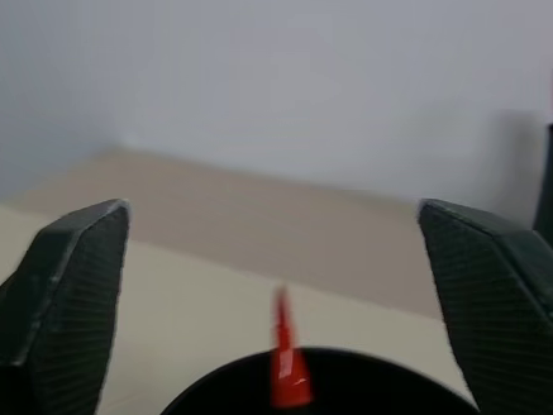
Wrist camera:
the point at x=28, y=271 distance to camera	6.5 cm
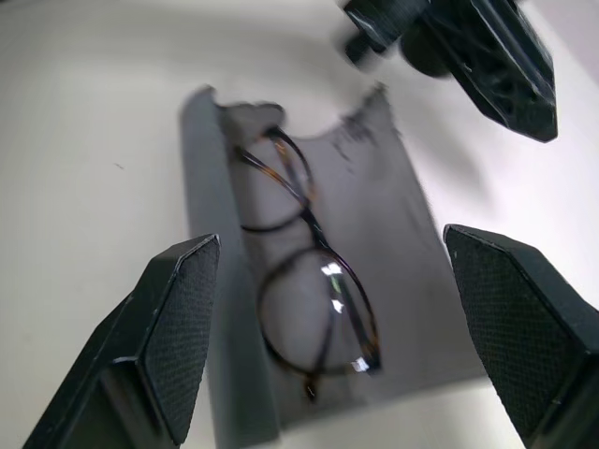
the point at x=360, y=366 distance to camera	16.2 cm
